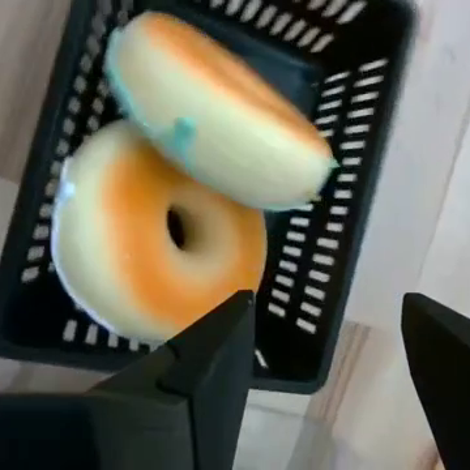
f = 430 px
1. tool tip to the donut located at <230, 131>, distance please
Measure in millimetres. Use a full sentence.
Right now, the donut located at <230, 131> is 55 millimetres from the gripper tips.
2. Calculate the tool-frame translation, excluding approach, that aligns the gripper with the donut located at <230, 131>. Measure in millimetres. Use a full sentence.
To line the gripper up with the donut located at <230, 131> in its own frame, it should move 27 millimetres left and 42 millimetres up.
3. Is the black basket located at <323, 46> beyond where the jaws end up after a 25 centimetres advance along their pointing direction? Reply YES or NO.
NO
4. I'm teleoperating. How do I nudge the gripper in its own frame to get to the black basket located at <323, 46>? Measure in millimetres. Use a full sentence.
The fingertips will meet the black basket located at <323, 46> after a gripper-frame move of 4 millimetres right, 70 millimetres up and 116 millimetres forward.
